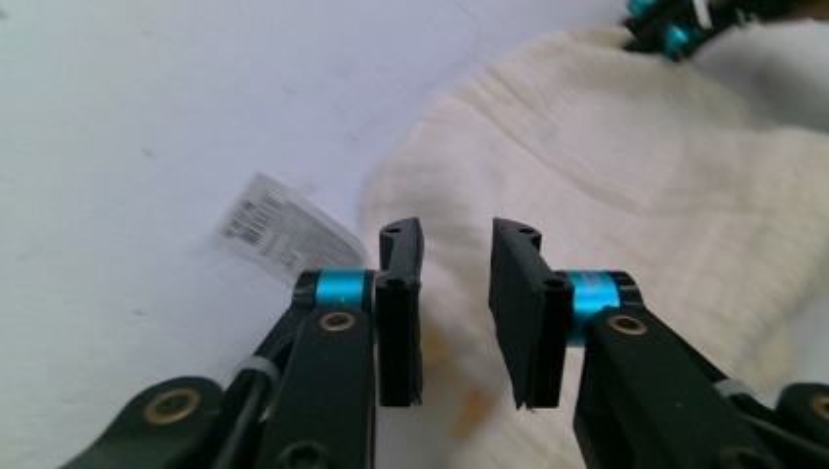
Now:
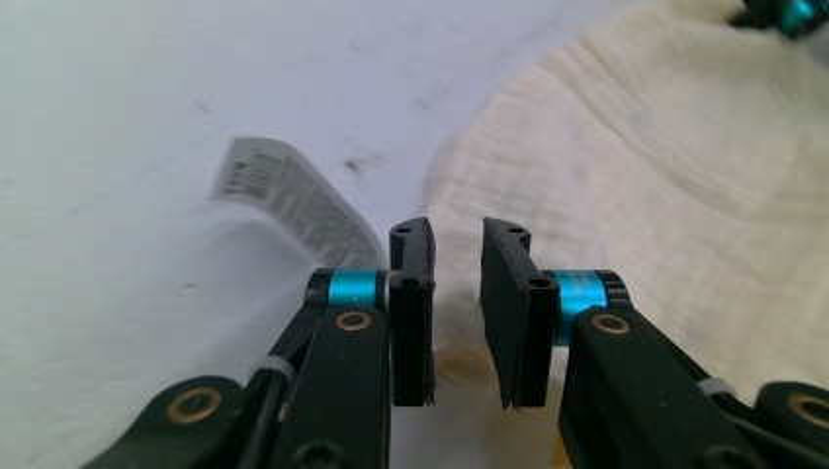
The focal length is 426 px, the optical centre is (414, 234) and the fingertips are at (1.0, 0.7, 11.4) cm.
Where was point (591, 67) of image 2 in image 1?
[501, 94]
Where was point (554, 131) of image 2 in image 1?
[471, 152]
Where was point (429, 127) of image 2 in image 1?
[358, 157]
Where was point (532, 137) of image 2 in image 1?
[452, 157]
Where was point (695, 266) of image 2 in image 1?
[598, 258]
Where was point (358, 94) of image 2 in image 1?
[293, 132]
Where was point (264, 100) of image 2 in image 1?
[207, 144]
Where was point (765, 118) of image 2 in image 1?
[659, 126]
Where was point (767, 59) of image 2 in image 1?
[660, 76]
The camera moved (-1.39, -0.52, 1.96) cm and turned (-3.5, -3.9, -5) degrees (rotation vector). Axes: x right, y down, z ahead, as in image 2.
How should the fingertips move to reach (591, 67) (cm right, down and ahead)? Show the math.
Match in image 1: (501, 94)
Lens distortion: small
With the camera's turn undone = (501, 94) rotated by (3.5, 3.9, 5) degrees = (548, 72)
Disparity in x = 548 − 591 = -43 px
Pixels from centre = 548 − 414 = 134 px
Depth = (focal length × move right − pixels from centre × move ahead) / disparity = (426 × (-1.39) − 134 × 1.96) / (-43) = (-592.14 − 262.64) / (-43) = -854.78 / (-43) = 19.9 cm
Right of the camera = (x − centre x) × depth / focal length = (591 − 414) × 19.9 / 426 = 8.3 cm
Down from the camera = (y − centre y) × depth / focal length = (67 − 234) × 19.9 / 426 = -7.8 cm
From the fingertips = (right, down, depth) − fingertips = (8.3, -7.8, 19.9) − (1.0, 0.7, 11.4) = (7.3, -8.5, 8.5) cm
If I closed now, would that point be between the fingertips? no
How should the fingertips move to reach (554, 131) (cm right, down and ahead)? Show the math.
Match in image 1: (471, 152)
Lens distortion: small
With the camera's turn undone = (471, 152) rotated by (3.5, 3.9, 5) degrees = (510, 130)
Disparity in x = 510 − 554 = -44 px
Pixels from centre = 510 − 414 = 96 px
Depth = (focal length × move right − pixels from centre × move ahead) / disparity = (426 × (-1.39) − 96 × 1.96) / (-44) = (-592.14 − 188.16) / (-44) = -780.3 / (-44) = 17.7 cm
Right of the camera = (x − centre x) × depth / focal length = (554 − 414) × 17.7 / 426 = 5.8 cm
Down from the camera = (y − centre y) × depth / focal length = (131 − 234) × 17.7 / 426 = -4.3 cm
From the fingertips = (right, down, depth) − fingertips = (5.8, -4.3, 17.7) − (1.0, 0.7, 11.4) = (4.8, -5.0, 6.3) cm
If I closed now, would that point be between the fingertips? no
